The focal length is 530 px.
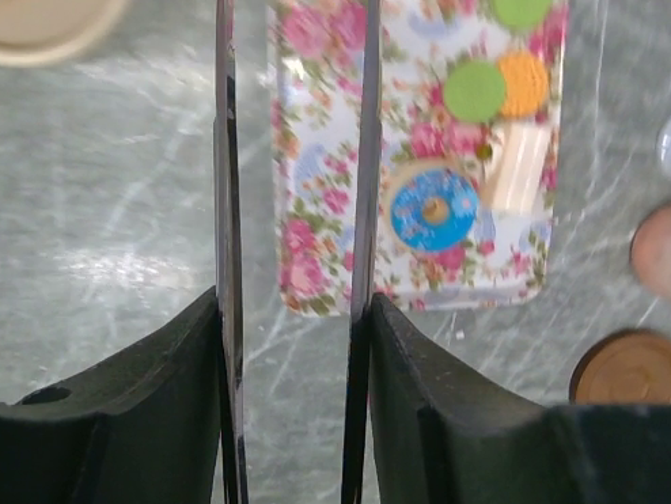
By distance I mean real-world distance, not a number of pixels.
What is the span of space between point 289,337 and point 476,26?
0.901 ft

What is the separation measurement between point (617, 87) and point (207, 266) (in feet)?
1.143

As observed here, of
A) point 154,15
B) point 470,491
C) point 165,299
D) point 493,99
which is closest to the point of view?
point 470,491

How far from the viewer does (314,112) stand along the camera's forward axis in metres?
0.382

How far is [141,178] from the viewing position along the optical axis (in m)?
0.379

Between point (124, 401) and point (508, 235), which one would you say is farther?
point (508, 235)

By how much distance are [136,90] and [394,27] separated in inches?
7.38

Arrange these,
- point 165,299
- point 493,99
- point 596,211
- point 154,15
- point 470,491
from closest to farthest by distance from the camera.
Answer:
point 470,491, point 154,15, point 493,99, point 165,299, point 596,211

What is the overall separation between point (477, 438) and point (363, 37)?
0.369 metres

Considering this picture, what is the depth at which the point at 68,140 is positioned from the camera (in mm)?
365

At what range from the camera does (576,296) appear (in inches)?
17.98

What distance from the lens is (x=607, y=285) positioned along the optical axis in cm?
45.9

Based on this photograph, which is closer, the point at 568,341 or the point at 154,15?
the point at 154,15

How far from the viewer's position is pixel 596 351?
0.465m

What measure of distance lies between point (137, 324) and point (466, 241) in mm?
264

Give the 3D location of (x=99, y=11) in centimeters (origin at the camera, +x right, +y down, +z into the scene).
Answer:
(-15.3, -15.6, 33.4)

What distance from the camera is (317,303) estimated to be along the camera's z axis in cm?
41.5

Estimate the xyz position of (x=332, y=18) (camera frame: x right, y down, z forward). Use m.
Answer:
(-0.002, -0.164, 0.367)

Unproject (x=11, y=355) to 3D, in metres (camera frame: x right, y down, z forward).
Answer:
(-0.247, 0.079, 0.398)

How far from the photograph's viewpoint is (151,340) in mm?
101

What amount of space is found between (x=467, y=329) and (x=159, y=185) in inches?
10.72

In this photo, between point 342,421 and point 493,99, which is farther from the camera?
point 342,421

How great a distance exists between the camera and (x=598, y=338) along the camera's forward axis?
47.1 centimetres
